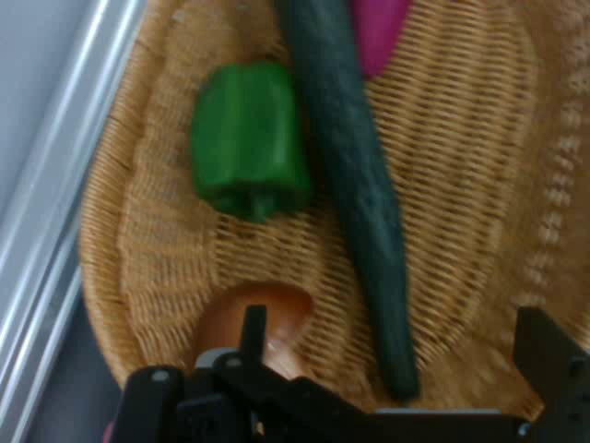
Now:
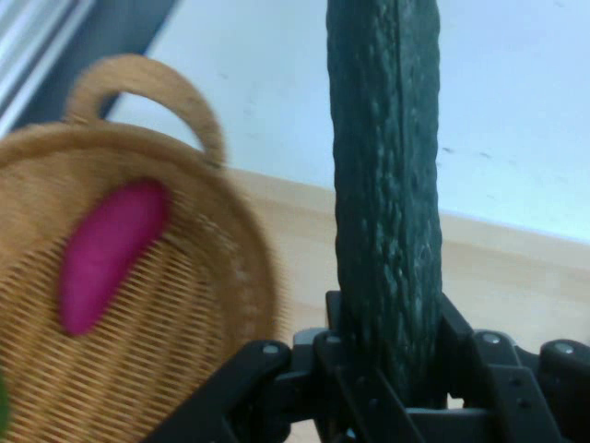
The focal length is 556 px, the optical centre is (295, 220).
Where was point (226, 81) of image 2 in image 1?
out of view
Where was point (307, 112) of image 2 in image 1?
out of view
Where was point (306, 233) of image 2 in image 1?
out of view
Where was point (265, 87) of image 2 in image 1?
out of view
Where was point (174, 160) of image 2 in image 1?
out of view
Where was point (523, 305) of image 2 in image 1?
out of view
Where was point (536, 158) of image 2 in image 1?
out of view
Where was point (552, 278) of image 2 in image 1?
out of view
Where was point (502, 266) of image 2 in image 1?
out of view
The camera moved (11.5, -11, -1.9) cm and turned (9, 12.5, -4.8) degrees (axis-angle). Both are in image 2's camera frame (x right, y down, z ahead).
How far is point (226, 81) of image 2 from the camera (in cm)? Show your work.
Same point in image 1: out of view, so can't triangulate
Estimated depth ≈ 46.0 cm
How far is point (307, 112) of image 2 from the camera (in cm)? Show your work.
Same point in image 1: out of view, so can't triangulate
Estimated depth ≈ 44.8 cm
